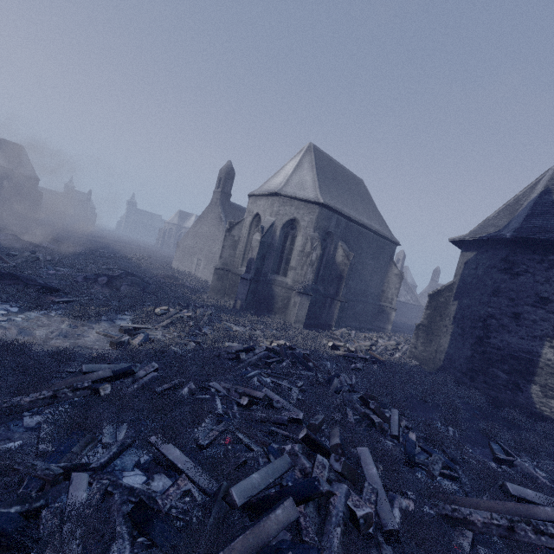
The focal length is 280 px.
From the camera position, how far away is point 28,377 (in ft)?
16.2

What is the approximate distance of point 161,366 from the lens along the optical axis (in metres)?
7.07

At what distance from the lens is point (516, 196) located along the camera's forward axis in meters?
14.3

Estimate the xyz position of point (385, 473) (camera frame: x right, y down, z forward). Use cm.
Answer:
(199, 362, 509)

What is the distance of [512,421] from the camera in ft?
33.6

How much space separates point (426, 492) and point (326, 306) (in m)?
13.3

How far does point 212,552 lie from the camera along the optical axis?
3082 millimetres

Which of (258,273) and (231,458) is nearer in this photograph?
(231,458)

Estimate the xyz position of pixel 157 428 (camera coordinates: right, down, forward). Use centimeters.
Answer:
(-194, 247, 451)

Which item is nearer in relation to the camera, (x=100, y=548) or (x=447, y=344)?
(x=100, y=548)

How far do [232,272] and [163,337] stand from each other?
968 centimetres

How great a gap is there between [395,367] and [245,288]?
851cm

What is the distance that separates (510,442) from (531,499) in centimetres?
338

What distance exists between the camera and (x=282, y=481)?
410 cm

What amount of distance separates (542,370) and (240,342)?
459 inches

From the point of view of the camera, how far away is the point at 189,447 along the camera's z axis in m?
4.74

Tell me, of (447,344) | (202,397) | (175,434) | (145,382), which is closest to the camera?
(175,434)

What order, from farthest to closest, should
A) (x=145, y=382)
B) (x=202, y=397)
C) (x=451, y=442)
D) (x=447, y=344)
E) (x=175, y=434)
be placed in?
(x=447, y=344) > (x=451, y=442) > (x=202, y=397) > (x=145, y=382) > (x=175, y=434)

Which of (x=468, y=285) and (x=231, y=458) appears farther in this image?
(x=468, y=285)

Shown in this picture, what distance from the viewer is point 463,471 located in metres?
5.68

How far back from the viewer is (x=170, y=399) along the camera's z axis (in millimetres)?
5871

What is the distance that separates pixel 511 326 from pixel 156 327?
1414cm

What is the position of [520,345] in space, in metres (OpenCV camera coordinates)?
(9.83, 2.78, 11.18)
